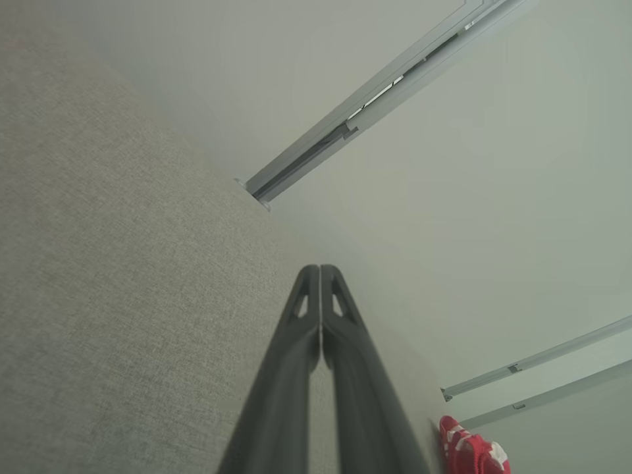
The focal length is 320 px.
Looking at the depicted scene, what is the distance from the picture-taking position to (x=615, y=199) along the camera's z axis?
0.748 m

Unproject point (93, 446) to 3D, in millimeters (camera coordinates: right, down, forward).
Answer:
(-100, 94, 139)

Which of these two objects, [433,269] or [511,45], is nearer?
[511,45]

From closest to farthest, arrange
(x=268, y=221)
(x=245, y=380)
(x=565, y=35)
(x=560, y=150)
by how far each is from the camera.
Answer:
(x=245, y=380)
(x=268, y=221)
(x=565, y=35)
(x=560, y=150)

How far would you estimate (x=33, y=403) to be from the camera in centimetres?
13.1

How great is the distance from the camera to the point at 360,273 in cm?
88.7

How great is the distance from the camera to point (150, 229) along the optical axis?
0.233 meters

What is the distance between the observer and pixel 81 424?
140mm

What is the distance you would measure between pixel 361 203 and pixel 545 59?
1.486 feet

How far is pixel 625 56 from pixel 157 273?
2.893ft

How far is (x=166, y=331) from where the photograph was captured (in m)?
0.198

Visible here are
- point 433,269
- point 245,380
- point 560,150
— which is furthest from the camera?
point 433,269

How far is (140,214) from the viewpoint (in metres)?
0.234

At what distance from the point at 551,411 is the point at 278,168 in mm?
1198

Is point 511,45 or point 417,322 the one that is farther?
point 417,322

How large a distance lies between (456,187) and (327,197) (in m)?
0.300

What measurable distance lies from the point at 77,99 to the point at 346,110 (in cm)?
49.2

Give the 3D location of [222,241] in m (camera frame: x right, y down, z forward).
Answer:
(-0.085, 0.004, 0.296)

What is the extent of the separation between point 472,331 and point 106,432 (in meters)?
1.062

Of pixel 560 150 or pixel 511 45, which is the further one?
pixel 560 150

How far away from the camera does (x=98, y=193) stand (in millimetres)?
215

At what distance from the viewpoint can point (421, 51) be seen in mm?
591

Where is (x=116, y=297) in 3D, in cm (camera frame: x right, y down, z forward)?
(-11.4, 3.5, 18.4)
